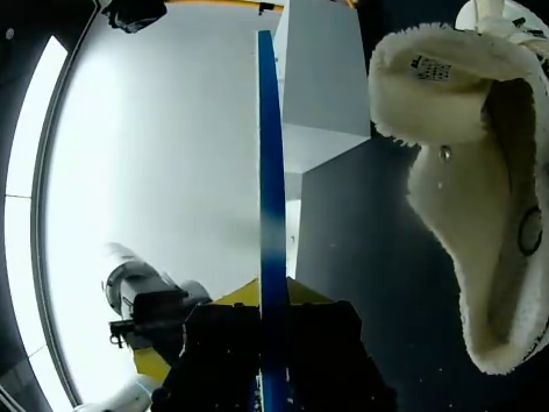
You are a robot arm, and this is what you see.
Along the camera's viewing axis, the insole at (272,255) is 8.0 centimetres out.
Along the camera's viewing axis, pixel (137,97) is 141.2 centimetres out.
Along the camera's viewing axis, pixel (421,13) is 19.2 centimetres out.
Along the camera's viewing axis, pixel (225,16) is 151.6 centimetres out.
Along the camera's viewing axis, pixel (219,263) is 147.7 centimetres out.
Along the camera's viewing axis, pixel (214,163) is 148.5 centimetres out.
